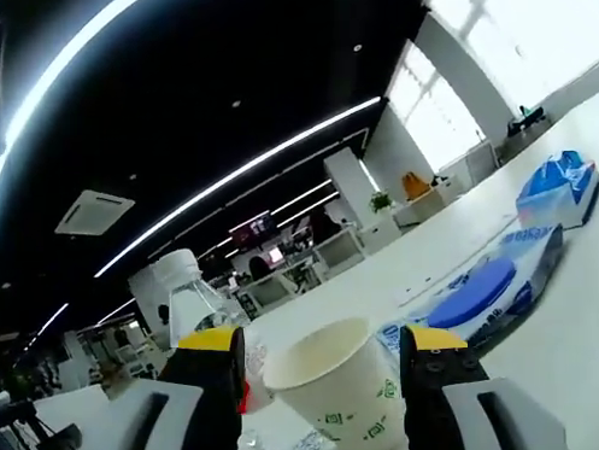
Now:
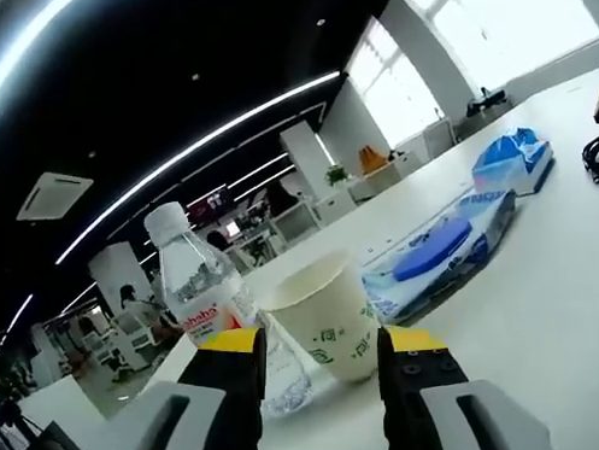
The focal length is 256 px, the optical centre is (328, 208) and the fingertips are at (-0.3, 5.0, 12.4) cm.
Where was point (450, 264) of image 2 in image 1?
[489, 317]
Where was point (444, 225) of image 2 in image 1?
[485, 265]
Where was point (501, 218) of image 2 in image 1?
[548, 259]
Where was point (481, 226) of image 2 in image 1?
[525, 270]
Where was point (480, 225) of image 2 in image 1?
[524, 268]
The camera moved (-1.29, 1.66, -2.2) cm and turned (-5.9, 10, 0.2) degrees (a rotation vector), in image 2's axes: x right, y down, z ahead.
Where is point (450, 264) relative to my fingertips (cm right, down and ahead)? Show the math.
Match in image 1: (489, 317)
Lens distortion: too large to triangulate
Depth ≈ 20.8 cm
Right of the camera ≈ 11.0 cm
Down from the camera ≈ 5.0 cm
From the fingertips = (right, down, depth) - fingertips = (11.0, 5.0, 20.8) - (-0.3, 5.0, 12.4) = (11.3, 0.0, 8.4) cm
Between the fingers? no
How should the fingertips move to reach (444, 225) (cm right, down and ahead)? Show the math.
Match in image 1: (485, 265)
Lens distortion: too large to triangulate
Depth ≈ 29.9 cm
Right of the camera ≈ 14.6 cm
Down from the camera ≈ 2.0 cm
From the fingertips = (right, down, depth) - fingertips = (14.6, 2.0, 29.9) - (-0.3, 5.0, 12.4) = (14.9, -3.0, 17.5) cm
Between the fingers? no
